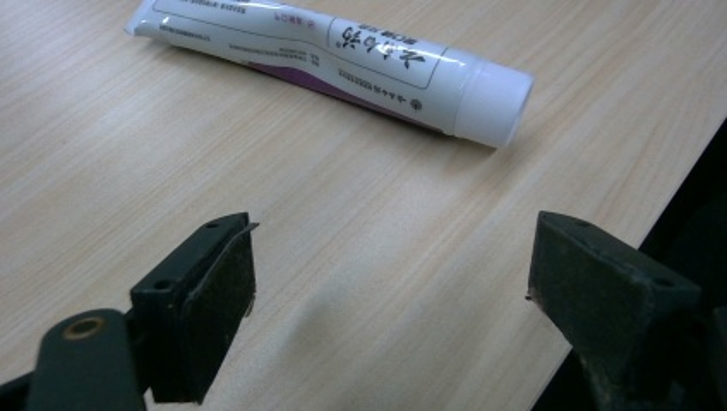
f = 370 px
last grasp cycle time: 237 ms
[request] which of the surface at [150, 353] and the surface at [691, 237] does the camera see from farther away
[reply] Probably the surface at [691, 237].
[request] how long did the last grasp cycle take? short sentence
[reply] The last grasp cycle took 237 ms.
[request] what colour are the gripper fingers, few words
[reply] Black or very dark grey
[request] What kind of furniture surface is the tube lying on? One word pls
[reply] Table
[request] Looking at this photo, what's the depth of the surface at [216, 124] in cm?
[reply] That's 16.7cm.
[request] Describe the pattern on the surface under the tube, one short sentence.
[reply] It has a light wood grain with fine streaks running diagonally.
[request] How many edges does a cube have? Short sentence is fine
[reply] A cube has 12 edges.
[request] Are the camera and the surface at [616, 256] less than 15cm apart? True or false?
[reply] true
[request] Quick one: how much further out is the white tube seen at [335, 65] than the surface at [648, 389] in cm?
[reply] It's 8.4cm deeper.
